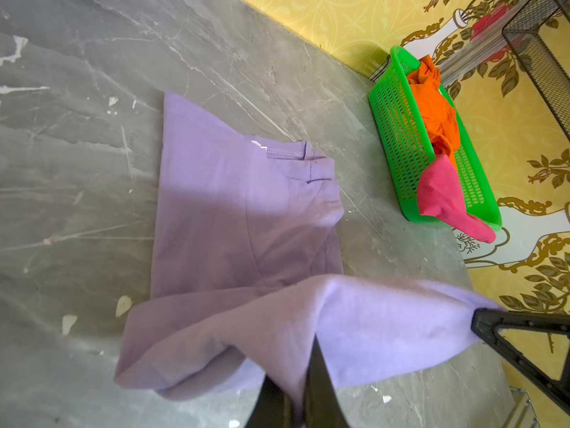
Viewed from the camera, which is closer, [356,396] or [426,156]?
[356,396]

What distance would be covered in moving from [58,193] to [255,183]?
0.17 m

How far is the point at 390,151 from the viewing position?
0.47 m

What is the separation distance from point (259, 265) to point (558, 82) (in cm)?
69.3

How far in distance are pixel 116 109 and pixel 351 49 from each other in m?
0.53

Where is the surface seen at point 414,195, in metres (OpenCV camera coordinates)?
(0.233, -0.032, 0.422)

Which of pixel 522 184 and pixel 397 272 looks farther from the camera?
pixel 522 184

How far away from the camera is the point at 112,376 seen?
166 mm

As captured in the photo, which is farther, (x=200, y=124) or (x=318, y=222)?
(x=318, y=222)

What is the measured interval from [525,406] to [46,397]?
75.8 cm

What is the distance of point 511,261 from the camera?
0.54 m

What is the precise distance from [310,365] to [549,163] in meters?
0.72

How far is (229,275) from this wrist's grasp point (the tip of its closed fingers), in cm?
13.9

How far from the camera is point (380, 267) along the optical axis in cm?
36.4

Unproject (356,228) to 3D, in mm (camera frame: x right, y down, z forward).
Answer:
(111, 20, 364)

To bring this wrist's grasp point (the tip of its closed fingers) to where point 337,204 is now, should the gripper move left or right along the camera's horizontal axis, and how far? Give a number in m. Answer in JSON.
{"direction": "right", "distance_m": 0.073}

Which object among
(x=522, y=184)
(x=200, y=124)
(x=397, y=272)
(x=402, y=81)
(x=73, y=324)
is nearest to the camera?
(x=73, y=324)

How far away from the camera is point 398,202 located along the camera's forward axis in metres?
0.46

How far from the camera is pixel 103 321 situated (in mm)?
172

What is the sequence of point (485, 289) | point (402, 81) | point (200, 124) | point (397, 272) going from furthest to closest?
1. point (485, 289)
2. point (402, 81)
3. point (397, 272)
4. point (200, 124)

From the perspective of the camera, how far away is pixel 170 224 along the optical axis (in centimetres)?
21.4

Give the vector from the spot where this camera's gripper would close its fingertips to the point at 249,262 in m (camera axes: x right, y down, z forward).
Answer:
(-0.038, -0.003, 0.143)

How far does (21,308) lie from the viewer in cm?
15.3

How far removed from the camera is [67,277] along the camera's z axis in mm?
169

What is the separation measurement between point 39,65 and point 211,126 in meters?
0.14

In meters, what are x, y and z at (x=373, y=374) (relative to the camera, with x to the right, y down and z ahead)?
(0.050, 0.084, 0.135)

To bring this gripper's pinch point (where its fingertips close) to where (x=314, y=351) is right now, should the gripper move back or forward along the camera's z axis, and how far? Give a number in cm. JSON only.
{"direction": "back", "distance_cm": 2.1}
